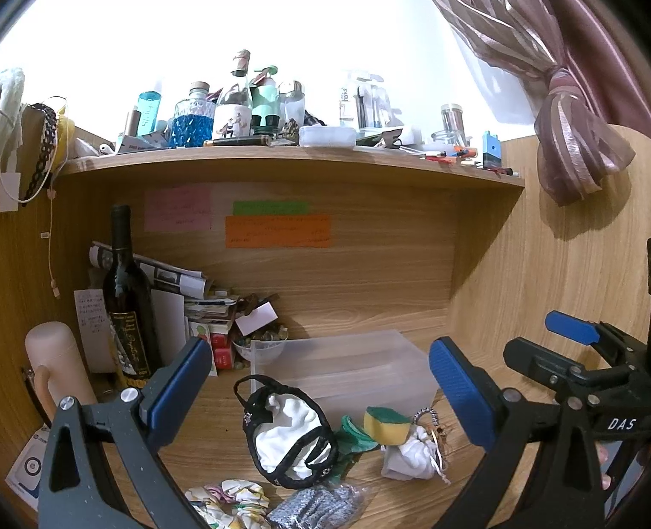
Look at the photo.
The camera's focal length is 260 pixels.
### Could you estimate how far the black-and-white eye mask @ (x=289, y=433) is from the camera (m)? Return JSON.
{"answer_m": 0.225}

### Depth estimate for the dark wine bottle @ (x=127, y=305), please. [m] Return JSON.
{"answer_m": 0.239}

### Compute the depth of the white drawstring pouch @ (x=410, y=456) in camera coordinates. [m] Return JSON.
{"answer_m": 0.202}

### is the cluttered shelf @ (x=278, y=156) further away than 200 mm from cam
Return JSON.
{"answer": true}

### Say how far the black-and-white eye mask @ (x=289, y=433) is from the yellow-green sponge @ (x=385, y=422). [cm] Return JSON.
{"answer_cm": 9.7}

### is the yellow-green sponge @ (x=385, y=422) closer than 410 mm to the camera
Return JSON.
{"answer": true}

